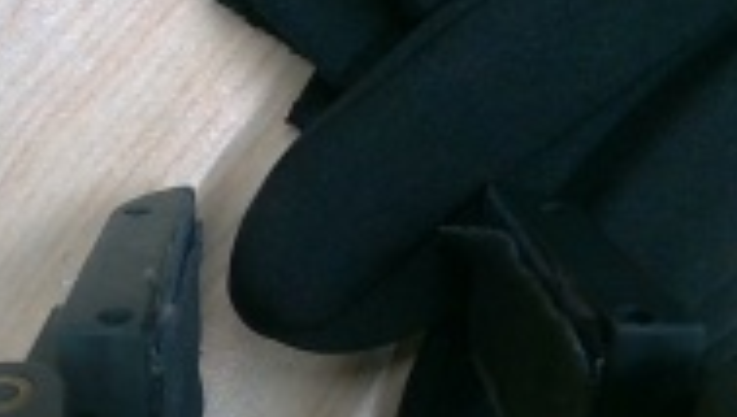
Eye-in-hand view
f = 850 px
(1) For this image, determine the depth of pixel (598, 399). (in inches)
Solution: 2.9 in.
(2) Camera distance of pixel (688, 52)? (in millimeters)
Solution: 116 mm.
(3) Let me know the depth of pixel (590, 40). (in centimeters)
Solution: 11.0 cm.
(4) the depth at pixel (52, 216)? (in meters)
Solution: 0.104 m.
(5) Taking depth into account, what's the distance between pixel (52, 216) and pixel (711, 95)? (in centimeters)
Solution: 8.5 cm.
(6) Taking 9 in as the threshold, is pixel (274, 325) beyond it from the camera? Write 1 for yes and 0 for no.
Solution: 0
